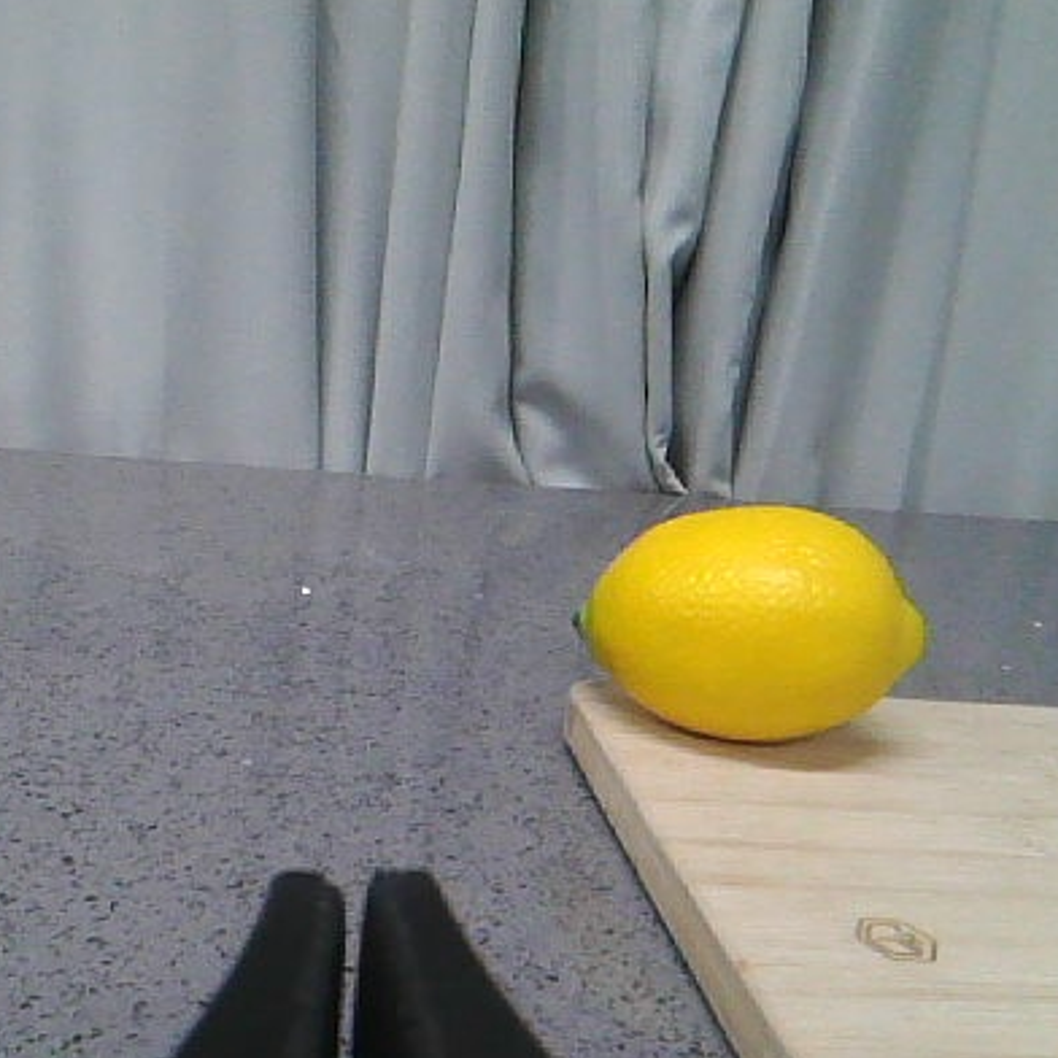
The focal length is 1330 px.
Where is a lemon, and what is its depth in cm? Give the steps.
Location: (759, 622)
Edges: (658, 526), (849, 717)
Apparent span = √((849 − 658)² + (717 − 526)²) = 270 px
True span ≈ 7.2 cm
Distance = focal length × true span / apparent span = 1330 × 7.2 / 270 = 35.5 cm
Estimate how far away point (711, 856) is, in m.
0.313
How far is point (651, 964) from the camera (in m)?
0.303
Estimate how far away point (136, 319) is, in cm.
68.3
